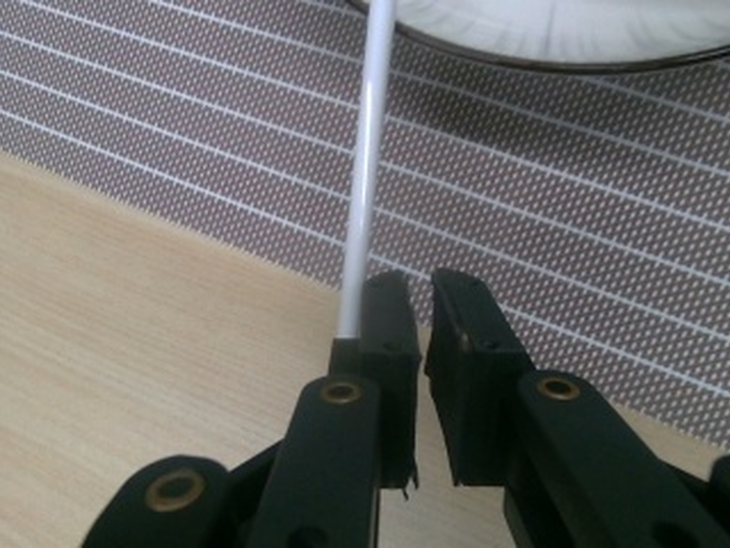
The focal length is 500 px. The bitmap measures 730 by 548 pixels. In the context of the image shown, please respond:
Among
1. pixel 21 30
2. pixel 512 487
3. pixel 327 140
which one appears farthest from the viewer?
pixel 21 30

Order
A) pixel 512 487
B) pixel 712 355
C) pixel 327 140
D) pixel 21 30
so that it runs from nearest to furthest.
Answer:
pixel 512 487
pixel 712 355
pixel 327 140
pixel 21 30

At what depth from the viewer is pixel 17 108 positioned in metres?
0.172

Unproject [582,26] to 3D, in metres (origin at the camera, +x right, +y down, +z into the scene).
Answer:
(0.053, -0.060, 0.119)

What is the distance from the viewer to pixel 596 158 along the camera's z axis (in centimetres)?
12.9

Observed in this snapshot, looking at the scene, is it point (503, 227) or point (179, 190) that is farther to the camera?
point (179, 190)

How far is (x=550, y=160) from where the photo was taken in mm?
132

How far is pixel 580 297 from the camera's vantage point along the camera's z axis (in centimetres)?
12.9

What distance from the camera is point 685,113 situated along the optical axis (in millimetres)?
124

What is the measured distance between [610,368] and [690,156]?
5.8 cm

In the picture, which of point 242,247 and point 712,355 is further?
point 242,247

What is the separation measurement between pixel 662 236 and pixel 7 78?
214mm

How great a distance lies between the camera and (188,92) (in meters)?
0.157

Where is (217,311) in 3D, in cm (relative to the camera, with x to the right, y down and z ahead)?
(-4.5, 1.2, 15.2)

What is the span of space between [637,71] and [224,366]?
5.12 inches

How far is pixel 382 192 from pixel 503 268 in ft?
0.130

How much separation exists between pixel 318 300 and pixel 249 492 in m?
0.085

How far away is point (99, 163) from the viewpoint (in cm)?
16.4

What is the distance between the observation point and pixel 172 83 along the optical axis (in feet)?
0.520

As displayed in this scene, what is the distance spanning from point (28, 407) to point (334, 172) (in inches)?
5.09

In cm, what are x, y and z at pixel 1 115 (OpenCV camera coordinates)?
(-12.7, -5.5, 17.3)

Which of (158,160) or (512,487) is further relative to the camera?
(158,160)

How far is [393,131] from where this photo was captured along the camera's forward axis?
142 millimetres
